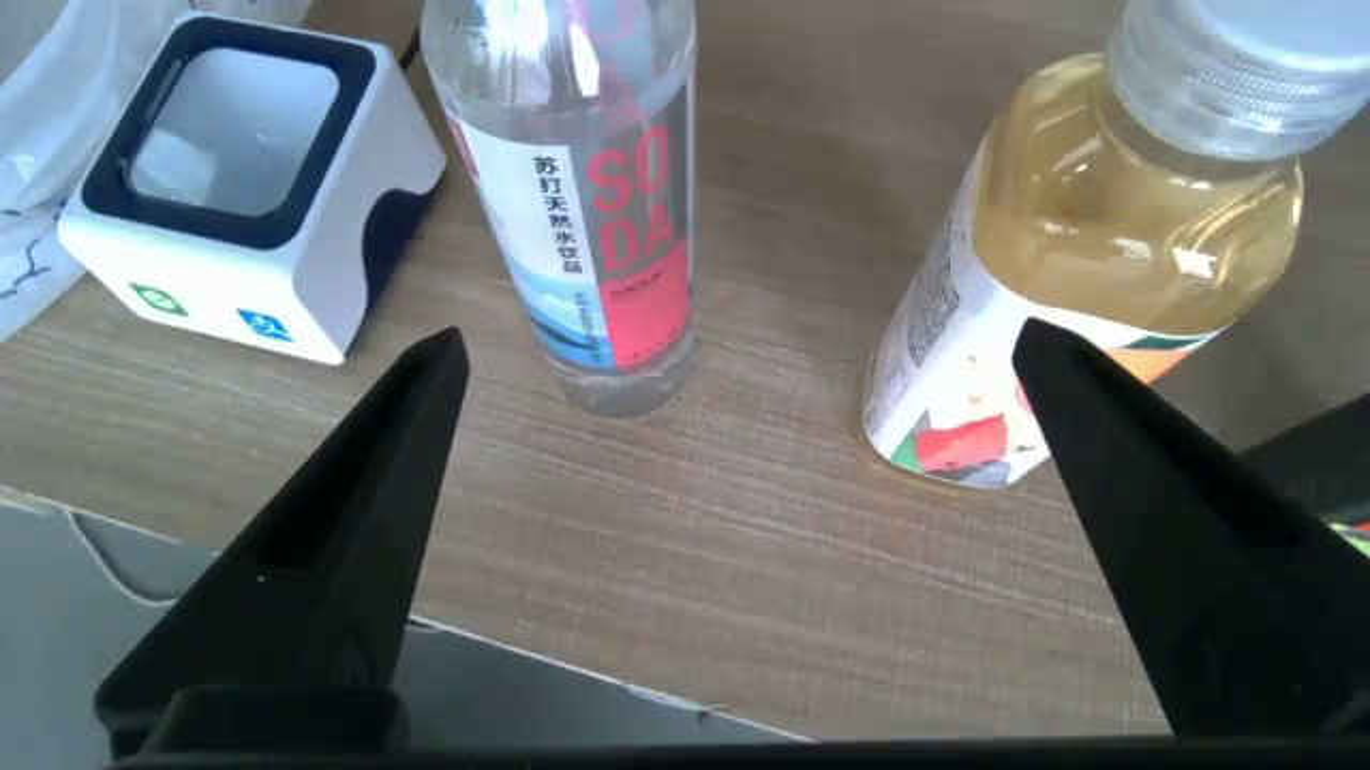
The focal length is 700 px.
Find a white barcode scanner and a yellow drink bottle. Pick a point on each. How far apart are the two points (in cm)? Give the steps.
White barcode scanner: pixel (223, 182), depth ≈ 26.2 cm
Yellow drink bottle: pixel (1094, 255), depth ≈ 14.9 cm
Offset across the image ≈ 26.7 cm
Depth offset = 26.2 - 14.9 = 11.3 cm
Distance = sqrt(offset across the image^2 + depth offset^2) = sqrt(26.7^2 + 11.3^2) = 29.0 cm
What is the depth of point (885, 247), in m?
0.310
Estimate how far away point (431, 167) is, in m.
0.315
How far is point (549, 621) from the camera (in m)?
0.251
